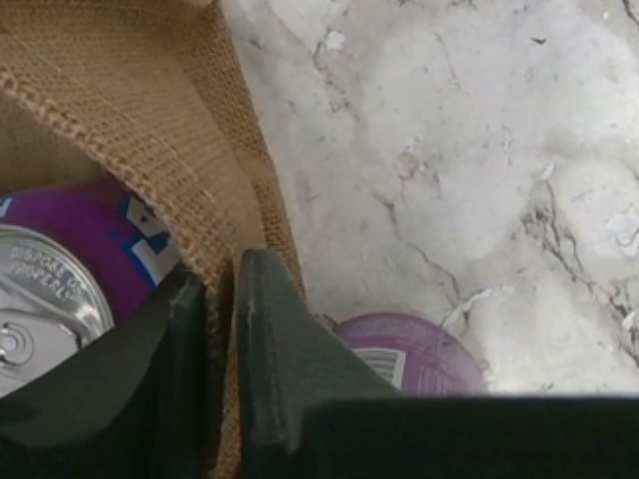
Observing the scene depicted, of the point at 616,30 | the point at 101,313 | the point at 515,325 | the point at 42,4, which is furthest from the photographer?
the point at 515,325

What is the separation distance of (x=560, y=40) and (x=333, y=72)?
2.93 inches

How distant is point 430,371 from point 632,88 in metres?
0.111

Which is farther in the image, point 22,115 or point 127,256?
point 22,115

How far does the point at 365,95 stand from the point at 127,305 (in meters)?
0.127

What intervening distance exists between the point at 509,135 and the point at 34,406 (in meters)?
0.209

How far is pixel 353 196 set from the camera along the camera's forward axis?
27.0 centimetres

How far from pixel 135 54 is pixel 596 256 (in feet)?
0.541

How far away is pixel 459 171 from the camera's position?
0.862 ft

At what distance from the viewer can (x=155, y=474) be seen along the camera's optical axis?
0.097 metres

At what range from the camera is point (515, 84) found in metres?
0.255

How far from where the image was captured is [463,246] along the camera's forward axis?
0.875 feet

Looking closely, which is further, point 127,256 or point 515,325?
point 515,325

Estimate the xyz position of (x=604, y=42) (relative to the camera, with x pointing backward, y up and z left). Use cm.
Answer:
(-24.9, 6.3, -9.1)

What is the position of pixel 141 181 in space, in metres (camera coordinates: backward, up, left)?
(-0.132, 0.010, 0.031)

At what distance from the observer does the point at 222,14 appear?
26.2cm

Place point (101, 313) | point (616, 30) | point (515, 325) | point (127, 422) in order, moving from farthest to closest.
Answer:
point (515, 325)
point (616, 30)
point (101, 313)
point (127, 422)

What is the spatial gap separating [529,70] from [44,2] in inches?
6.45

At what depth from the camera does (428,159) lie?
26.4cm

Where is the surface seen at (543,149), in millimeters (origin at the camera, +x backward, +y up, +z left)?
(-257, 30, -73)

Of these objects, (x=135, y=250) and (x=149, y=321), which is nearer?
(x=149, y=321)

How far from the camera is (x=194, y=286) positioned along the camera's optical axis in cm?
12.8

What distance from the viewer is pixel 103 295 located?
0.169 meters
